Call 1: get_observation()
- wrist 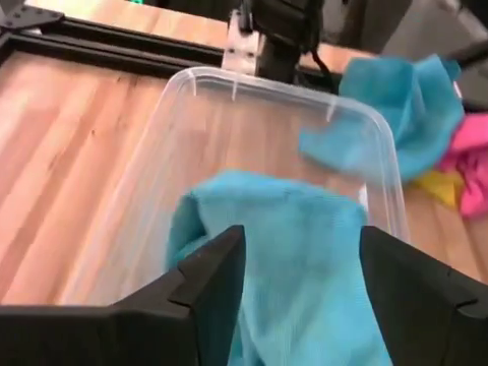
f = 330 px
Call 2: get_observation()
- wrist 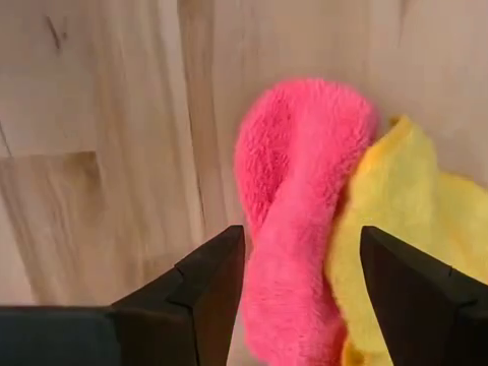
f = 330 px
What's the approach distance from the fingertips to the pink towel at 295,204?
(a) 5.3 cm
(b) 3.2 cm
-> (b)
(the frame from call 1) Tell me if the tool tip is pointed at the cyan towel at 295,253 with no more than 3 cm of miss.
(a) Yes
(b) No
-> (b)
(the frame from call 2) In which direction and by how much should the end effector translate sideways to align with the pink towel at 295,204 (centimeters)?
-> left: 0.2 cm
